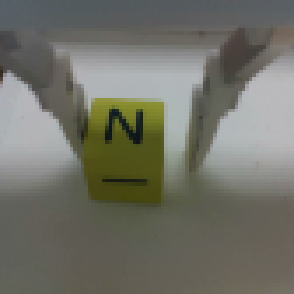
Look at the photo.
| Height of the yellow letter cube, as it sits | 1.4 inches |
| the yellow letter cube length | 1.7 inches |
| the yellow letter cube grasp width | 1.2 inches |
